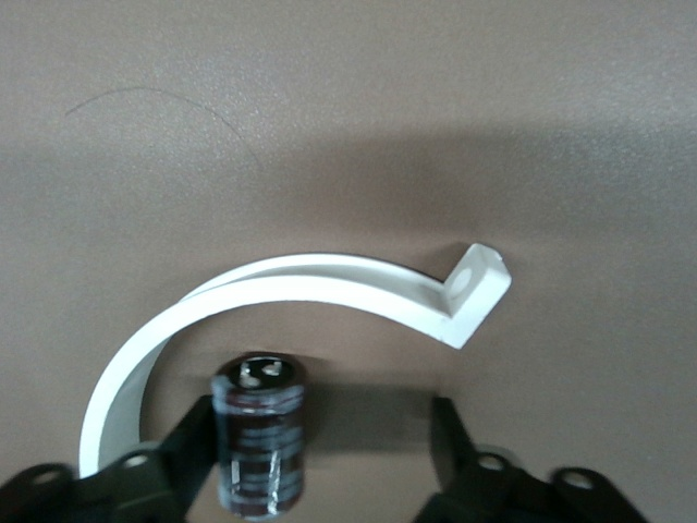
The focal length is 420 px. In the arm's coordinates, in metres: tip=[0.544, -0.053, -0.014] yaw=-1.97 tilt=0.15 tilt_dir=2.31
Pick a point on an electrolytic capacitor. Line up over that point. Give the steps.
Electrolytic capacitor: at (263, 437)
Spot straight below the gripper: (325, 425)
Error right in the image ~ -0.015 m
Error up in the image ~ 0.017 m, after correcting for the viewing angle (in raw pixels, the point is below the landing spot)
Image right, in the arm's axes = (cos(yaw), sin(yaw)) = (cos(-1.97), sin(-1.97)) = (-0.389, -0.921)
Image up, in the arm's axes = (-sin(yaw), cos(yaw)) = (0.921, -0.389)
Move = error right * image right + error up * image up = -0.015 * (-0.389, -0.921) + 0.017 * (0.921, -0.389) = (0.021, 0.007) m
Goal = tip + move = (0.544, -0.053) + (0.021, 0.007) = (0.565, -0.046) m
Length of the move = sqrt(0.021**2 + 0.007**2) = 0.022 m
Already lined up (within 0.02 m)? 0.022 >= 0.02, so no
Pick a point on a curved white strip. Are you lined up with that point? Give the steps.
Curved white strip: at (328, 281)
Spot straight below the gripper: (325, 425)
Error right in the image ~ 0.007 m
Error up in the image ~ 0.067 m
Image right, in the arm's axes = (cos(yaw), sin(yaw)) = (cos(-1.97), sin(-1.97)) = (-0.389, -0.921)
Image up, in the arm's axes = (-sin(yaw), cos(yaw)) = (0.921, -0.389)
Move = error right * image right + error up * image up = 0.007 * (-0.389, -0.921) + 0.067 * (0.921, -0.389) = (0.059, -0.033) m
Goal = tip + move = (0.544, -0.053) + (0.059, -0.033) = (0.603, -0.086) m
Length of the move = sqrt(0.059**2 + (-0.033)**2) = 0.068 m
Lined up (within 0.02 m)? 0.068 >= 0.02, so no
